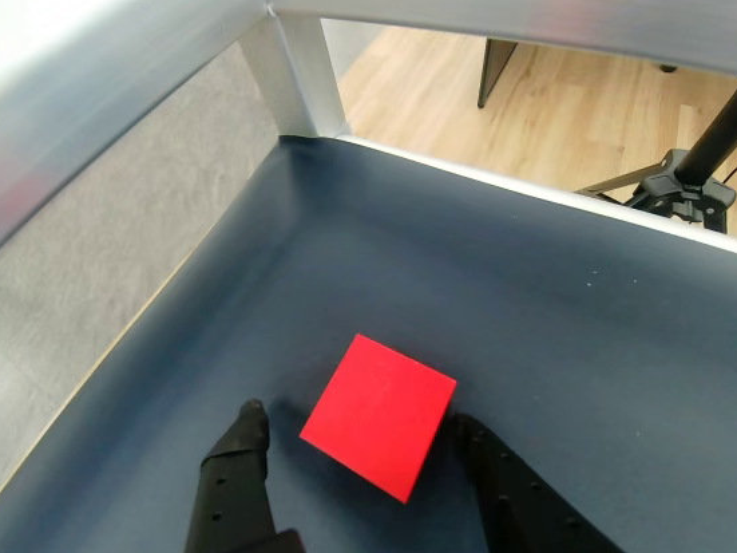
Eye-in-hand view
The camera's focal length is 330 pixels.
<question>Quick sanity check: the point at (x=611, y=376) more than 10 inches out from the camera?</question>
<answer>No.</answer>
<question>Going by depth from the camera, is the point at (x=357, y=316) the nearer one relative to the point at (x=508, y=386)?</question>
<answer>No.</answer>
<question>For this image, determine the depth of the point at (x=490, y=346). (Unit: inches) Round it. Tell me briefly.</question>
<answer>The estimated depth of the point at (x=490, y=346) from the camera is 6 inches.</answer>
<question>What's the as-the-crow-flies distance from the point at (x=472, y=351) to the point at (x=611, y=376)? (Unit: inches) Round it. Tell me briefly.</question>
<answer>Measured point to point, the point at (x=472, y=351) and the point at (x=611, y=376) are 2 inches apart.</answer>
<question>From where this photo was taken, how far away is the point at (x=574, y=330)? (Unit: inches) Round it. Tell me briefly.</question>
<answer>The estimated depth of the point at (x=574, y=330) from the camera is 6 inches.</answer>
